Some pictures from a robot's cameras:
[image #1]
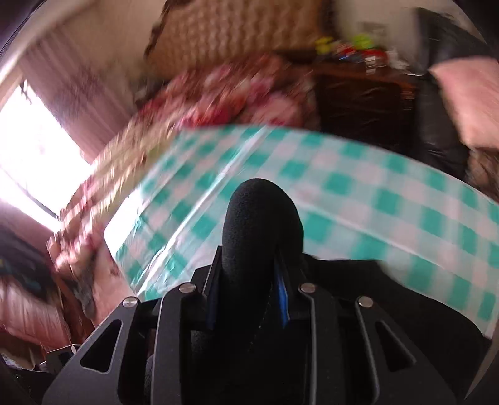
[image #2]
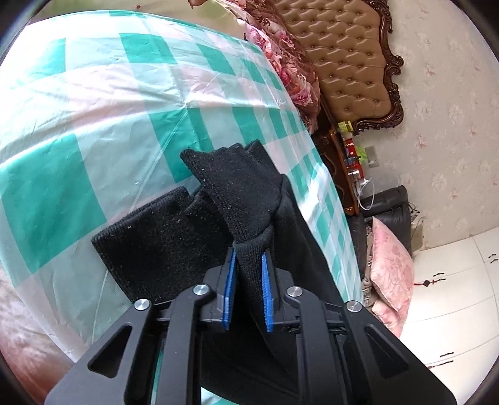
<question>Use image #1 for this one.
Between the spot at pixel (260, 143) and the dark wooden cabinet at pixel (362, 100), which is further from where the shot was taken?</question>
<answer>The dark wooden cabinet at pixel (362, 100).</answer>
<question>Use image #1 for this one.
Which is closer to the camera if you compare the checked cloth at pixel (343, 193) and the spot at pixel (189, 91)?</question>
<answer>The checked cloth at pixel (343, 193).</answer>
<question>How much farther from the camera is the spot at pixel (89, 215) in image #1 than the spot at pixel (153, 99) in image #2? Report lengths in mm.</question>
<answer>738 mm.</answer>
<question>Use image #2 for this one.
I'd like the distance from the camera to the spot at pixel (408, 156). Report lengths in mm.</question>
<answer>About 1155 mm.</answer>
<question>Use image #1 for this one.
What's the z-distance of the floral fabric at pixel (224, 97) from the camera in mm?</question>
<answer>About 875 mm.</answer>
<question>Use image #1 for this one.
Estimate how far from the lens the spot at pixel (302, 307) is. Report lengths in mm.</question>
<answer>About 70 mm.</answer>
